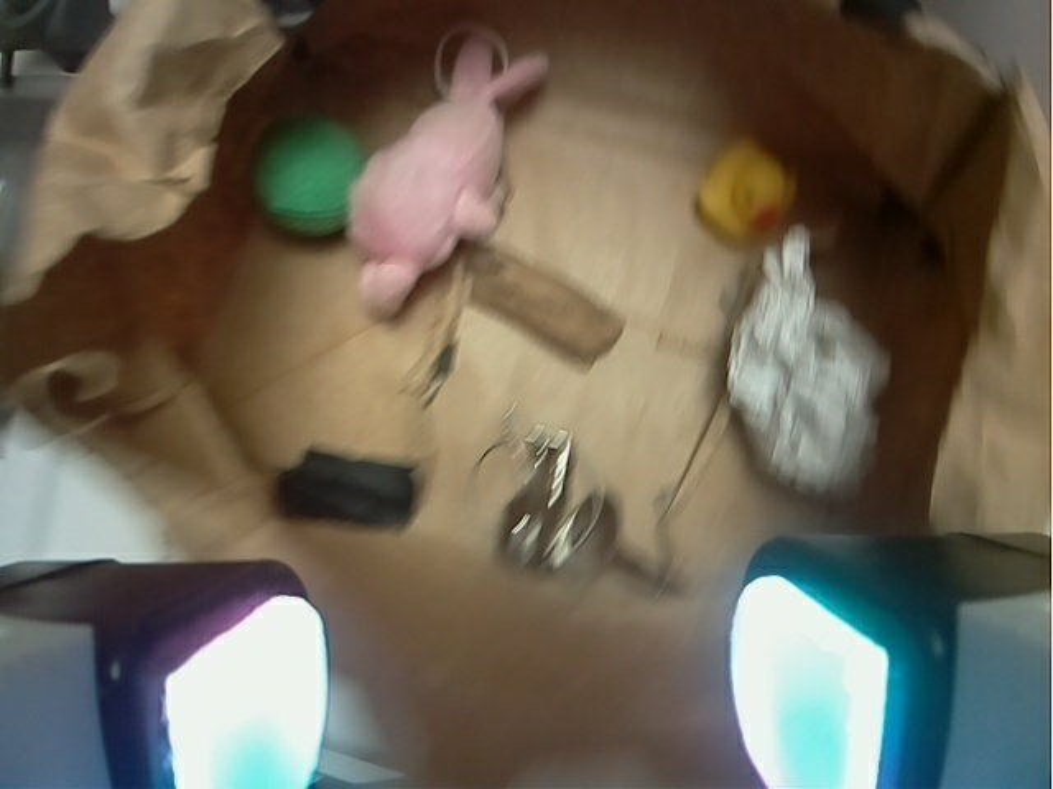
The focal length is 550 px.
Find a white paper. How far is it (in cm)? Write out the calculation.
Location: (805, 385)
Opposite edges: (753, 297), (863, 473)
Apparent span = sqrt((863 - 753)^2 + (473 - 297)^2) = 208 px
True span: about 6.6 cm
Distance = focal length * true span / apparent span = 550 * 6.6 / 208 = 17.5 cm
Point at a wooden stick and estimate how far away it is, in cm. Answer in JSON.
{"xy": [543, 304], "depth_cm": 19.9}
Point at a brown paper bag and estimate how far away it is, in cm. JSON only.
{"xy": [117, 117], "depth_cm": 11.7}
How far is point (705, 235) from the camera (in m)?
0.212
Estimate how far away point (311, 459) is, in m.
0.208
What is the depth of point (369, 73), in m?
0.211
